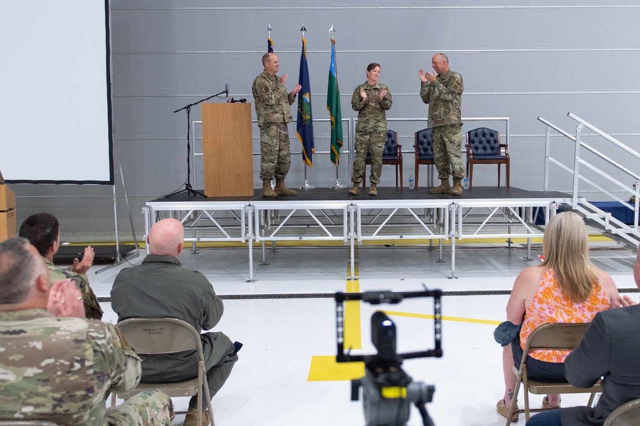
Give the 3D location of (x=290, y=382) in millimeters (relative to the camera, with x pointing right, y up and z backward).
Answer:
(-176, -1048, -3971)

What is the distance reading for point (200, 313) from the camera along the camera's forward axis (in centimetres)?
312

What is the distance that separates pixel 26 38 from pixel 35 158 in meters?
1.42

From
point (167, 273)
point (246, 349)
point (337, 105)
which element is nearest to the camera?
point (167, 273)

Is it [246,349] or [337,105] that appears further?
[337,105]

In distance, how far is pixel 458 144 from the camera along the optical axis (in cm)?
755

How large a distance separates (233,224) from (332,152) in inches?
79.4

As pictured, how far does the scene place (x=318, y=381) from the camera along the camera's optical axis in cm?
396

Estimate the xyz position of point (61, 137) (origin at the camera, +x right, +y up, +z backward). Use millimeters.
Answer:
(-3095, 908, -7986)

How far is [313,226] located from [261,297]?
3139mm

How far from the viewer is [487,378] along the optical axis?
388 cm

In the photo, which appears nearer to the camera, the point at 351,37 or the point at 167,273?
the point at 167,273

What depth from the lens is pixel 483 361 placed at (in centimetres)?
419

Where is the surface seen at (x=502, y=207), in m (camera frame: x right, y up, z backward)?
(2.26, 0.07, -7.77)

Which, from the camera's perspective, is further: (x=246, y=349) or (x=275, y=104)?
(x=275, y=104)

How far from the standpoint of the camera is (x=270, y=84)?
7.39 metres

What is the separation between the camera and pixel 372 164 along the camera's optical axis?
7.65 m

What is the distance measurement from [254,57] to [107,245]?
11.4 feet

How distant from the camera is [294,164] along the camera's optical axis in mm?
9579

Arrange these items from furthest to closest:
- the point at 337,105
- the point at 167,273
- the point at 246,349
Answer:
the point at 337,105 → the point at 246,349 → the point at 167,273

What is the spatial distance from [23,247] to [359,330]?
3522 millimetres

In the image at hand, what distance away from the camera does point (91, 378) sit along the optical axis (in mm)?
1853

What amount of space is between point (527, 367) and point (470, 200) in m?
4.01
